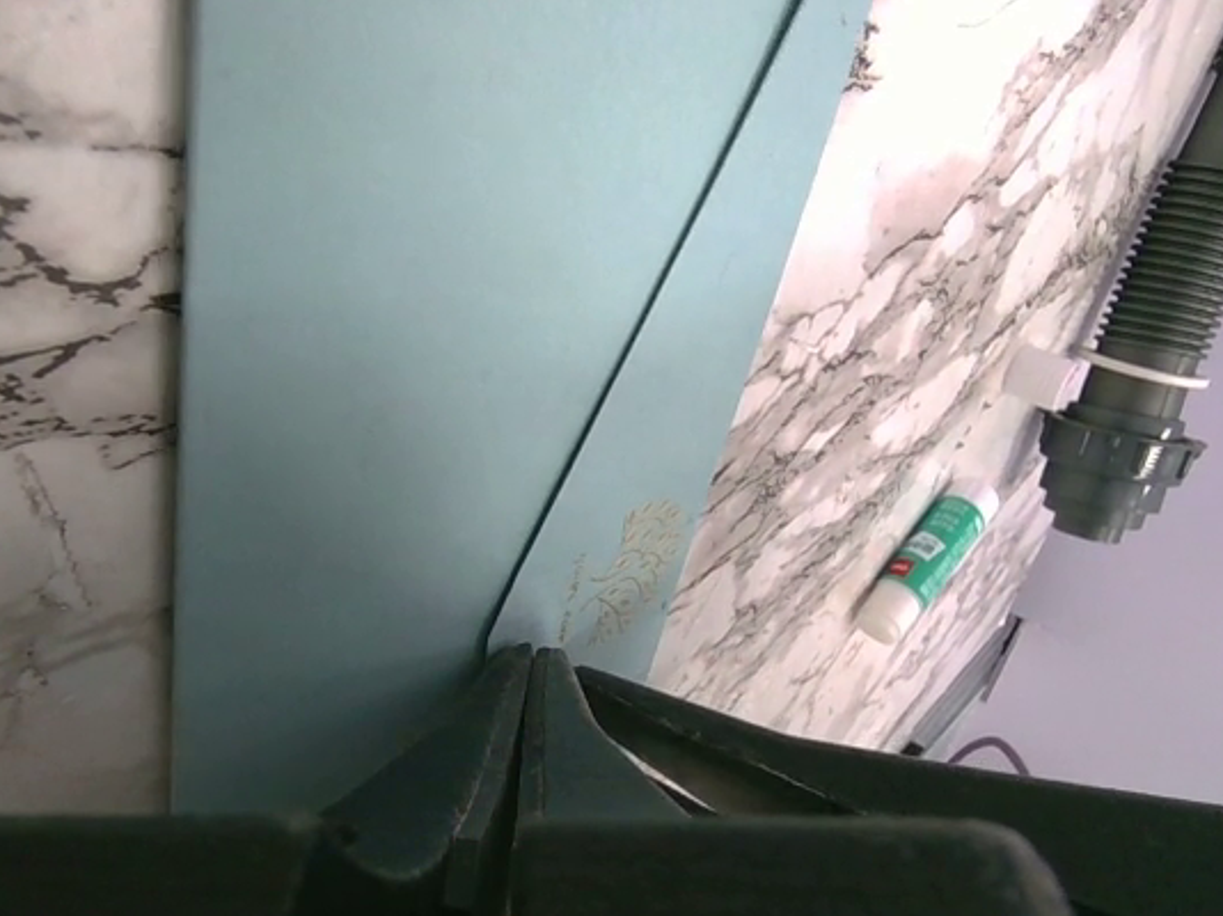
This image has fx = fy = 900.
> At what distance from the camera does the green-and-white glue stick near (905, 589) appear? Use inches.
The depth is 12.5 in.
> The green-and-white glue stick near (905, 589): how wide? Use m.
About 0.020 m across.
